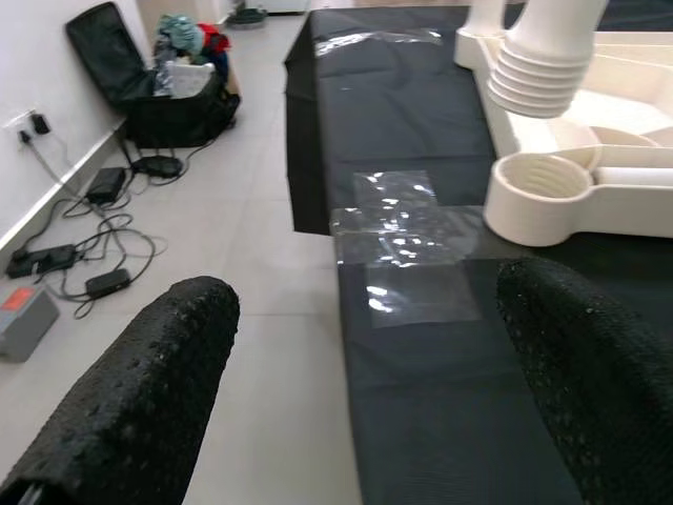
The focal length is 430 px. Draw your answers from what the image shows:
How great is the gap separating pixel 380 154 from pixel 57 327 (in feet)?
3.40

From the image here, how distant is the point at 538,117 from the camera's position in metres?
0.26

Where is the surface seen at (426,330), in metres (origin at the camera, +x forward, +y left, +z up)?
(0.245, -0.049, -0.048)

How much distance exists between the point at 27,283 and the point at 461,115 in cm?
124.7

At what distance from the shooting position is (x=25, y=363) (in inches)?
38.27

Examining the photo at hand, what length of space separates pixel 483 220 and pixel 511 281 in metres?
0.23

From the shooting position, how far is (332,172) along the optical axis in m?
0.37

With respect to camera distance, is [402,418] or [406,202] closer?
[402,418]

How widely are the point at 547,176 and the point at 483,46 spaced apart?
0.25 meters

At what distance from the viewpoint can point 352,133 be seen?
0.42 m

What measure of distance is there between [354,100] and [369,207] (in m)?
0.19

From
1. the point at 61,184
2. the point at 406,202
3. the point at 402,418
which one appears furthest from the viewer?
the point at 61,184

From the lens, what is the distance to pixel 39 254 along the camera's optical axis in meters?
1.20

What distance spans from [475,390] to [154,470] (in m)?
0.19

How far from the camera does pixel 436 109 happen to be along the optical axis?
448 mm

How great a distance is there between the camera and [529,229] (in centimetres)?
28.2

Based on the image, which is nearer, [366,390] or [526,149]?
[366,390]

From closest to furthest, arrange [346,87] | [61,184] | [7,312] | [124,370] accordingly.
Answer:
[124,370]
[346,87]
[7,312]
[61,184]

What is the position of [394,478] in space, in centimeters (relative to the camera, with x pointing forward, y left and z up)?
(18.8, -2.4, -10.3)

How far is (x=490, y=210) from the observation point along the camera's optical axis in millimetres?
302

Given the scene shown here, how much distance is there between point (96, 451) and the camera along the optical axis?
0.05m

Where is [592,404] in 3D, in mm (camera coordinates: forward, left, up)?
(67, -40, -25)
